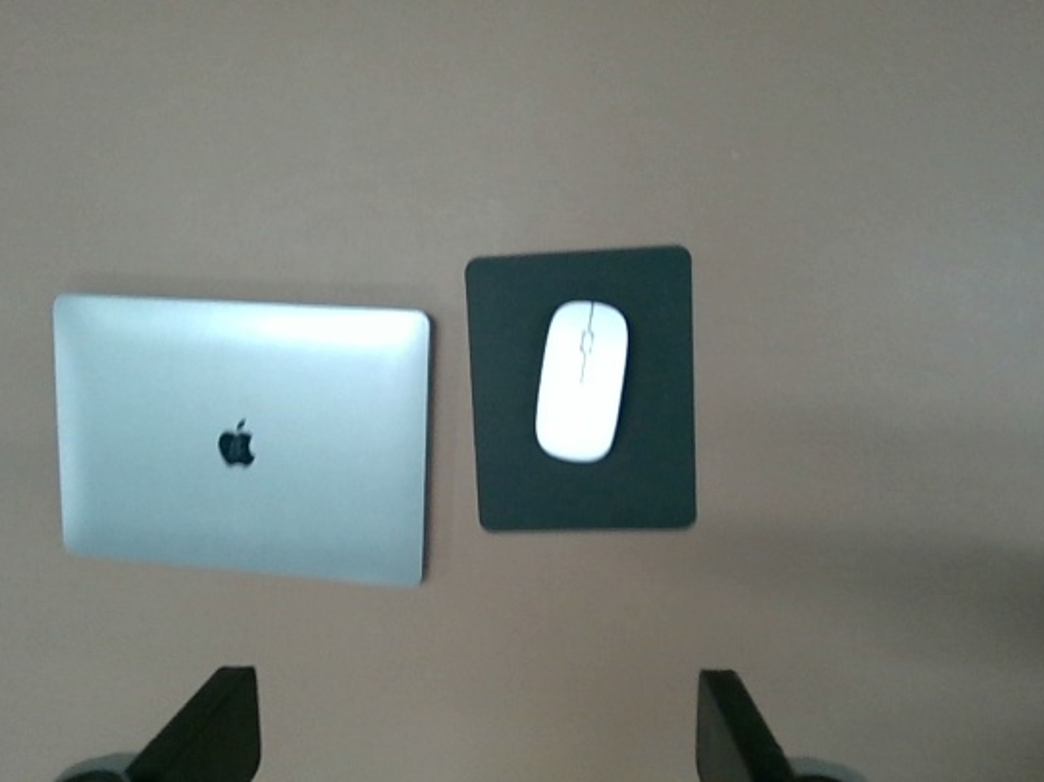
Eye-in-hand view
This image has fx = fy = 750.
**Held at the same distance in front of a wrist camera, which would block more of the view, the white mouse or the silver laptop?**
the silver laptop

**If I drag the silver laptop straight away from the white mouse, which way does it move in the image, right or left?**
left

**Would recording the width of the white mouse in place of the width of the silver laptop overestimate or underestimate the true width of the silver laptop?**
underestimate

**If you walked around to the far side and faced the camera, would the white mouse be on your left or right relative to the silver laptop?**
left

